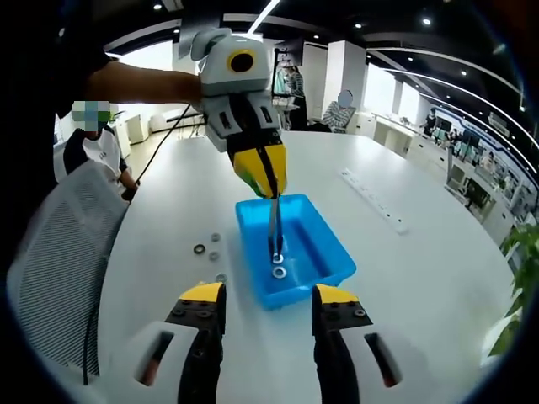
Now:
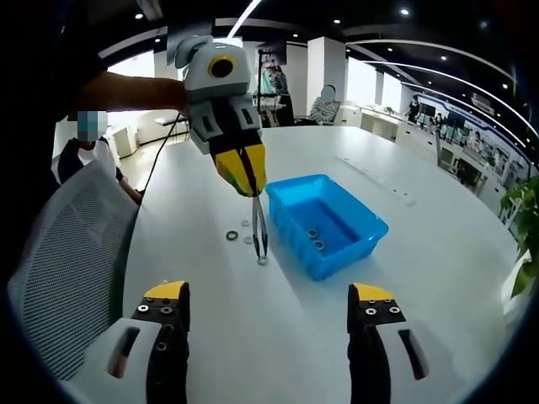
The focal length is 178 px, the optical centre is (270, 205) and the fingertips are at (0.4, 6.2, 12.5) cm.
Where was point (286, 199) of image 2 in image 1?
[252, 218]
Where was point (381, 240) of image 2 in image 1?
[349, 279]
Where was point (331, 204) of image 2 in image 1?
[307, 228]
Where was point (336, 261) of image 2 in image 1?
[295, 293]
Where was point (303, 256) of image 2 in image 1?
[259, 282]
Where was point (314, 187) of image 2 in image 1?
[292, 207]
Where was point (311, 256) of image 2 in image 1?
[266, 284]
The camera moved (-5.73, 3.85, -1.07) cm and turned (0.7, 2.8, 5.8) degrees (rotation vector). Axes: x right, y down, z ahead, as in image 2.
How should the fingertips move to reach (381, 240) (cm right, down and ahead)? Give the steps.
Same point in image 1: (349, 279)
Lens distortion: too large to triangulate
Estimated depth ≈ 25.3 cm
Right of the camera ≈ 18.6 cm
Down from the camera ≈ 5.8 cm
From the fingertips = (right, down, depth) - fingertips = (18.6, 5.8, 25.3) - (0.4, 6.2, 12.5) = (18.2, -0.4, 12.8) cm
Is that point where the fingertips would close? no
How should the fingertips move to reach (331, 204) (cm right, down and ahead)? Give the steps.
Same point in image 1: (307, 228)
Lens distortion: small
With the camera's turn undone = (307, 228) rotated by (-0.7, -2.8, -5.8) degrees = (300, 227)
Disparity in x = 300 - 331 = -31 px
Pixels from centre = 300 - 270 = 30 px
Depth = (focal length × move right - pixels from centre × move ahead) / disparity = (178 × (-5.73) - 30 × (-1.07)) / (-31) = (-1019.94 - (-32.1)) / (-31) = -987.84 / (-31) = 31.9 cm
Right of the camera ≈ 11.3 cm
Down from the camera ≈ -0.3 cm
From the fingertips = (right, down, depth) - fingertips = (11.3, -0.3, 31.9) - (0.4, 6.2, 12.5) = (10.9, -6.5, 19.4) cm
Is that point where the fingertips would close? no
